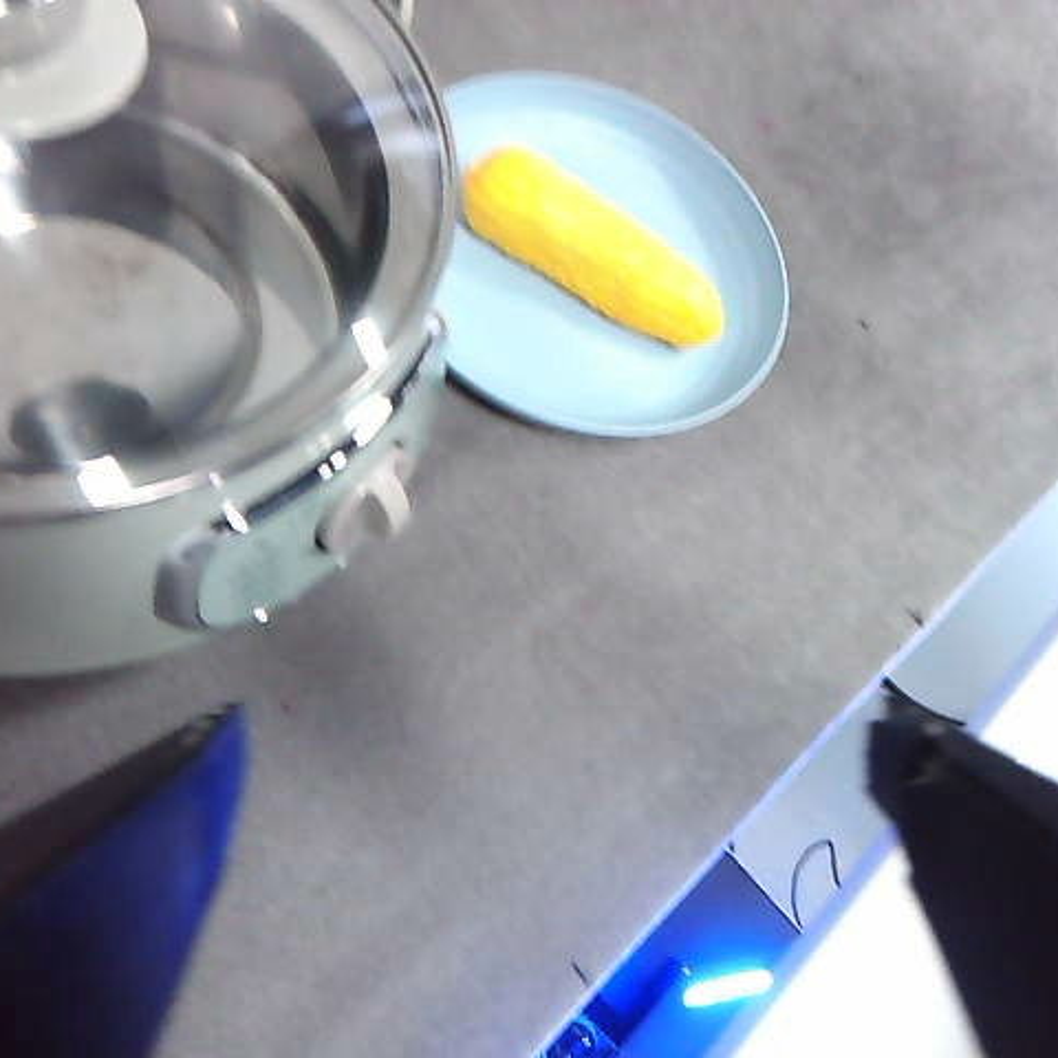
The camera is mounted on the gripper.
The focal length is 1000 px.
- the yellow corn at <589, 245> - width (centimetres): 4.3
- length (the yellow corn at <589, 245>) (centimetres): 13.5
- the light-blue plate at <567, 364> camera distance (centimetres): 44.9
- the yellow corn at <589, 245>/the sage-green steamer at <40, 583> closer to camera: sage-green steamer
